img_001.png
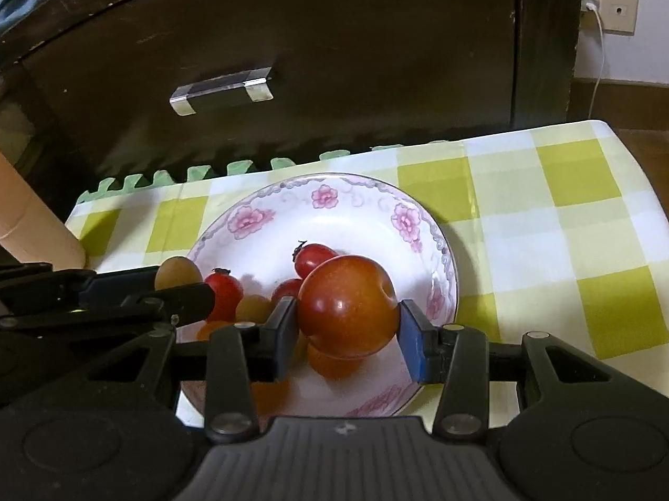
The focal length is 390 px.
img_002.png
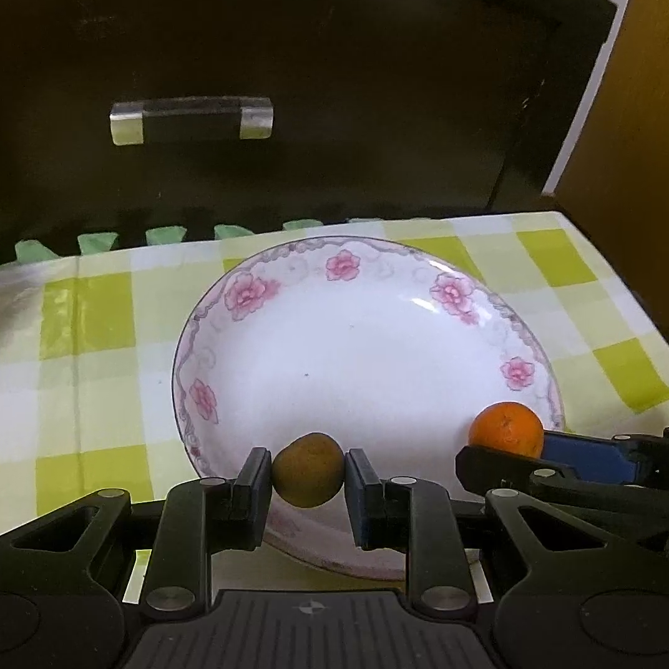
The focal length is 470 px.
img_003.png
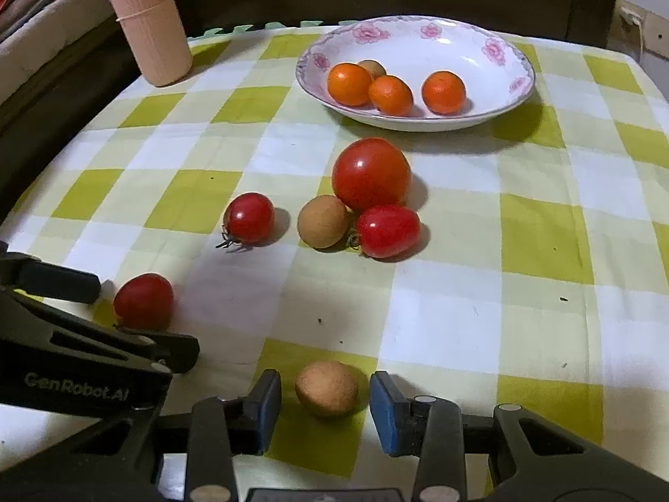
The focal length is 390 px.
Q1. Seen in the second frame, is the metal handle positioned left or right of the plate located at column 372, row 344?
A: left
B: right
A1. A: left

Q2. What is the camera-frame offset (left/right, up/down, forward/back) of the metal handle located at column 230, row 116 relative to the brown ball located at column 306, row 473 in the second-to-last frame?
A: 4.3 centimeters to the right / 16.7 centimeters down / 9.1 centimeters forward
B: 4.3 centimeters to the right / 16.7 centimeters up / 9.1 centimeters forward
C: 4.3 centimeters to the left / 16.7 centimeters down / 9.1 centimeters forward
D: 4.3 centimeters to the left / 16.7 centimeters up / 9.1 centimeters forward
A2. D: 4.3 centimeters to the left / 16.7 centimeters up / 9.1 centimeters forward

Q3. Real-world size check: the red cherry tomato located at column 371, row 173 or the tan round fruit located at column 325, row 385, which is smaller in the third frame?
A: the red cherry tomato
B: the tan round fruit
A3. B: the tan round fruit

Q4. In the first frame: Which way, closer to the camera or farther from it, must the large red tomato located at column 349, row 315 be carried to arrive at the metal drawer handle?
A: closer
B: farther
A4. B: farther

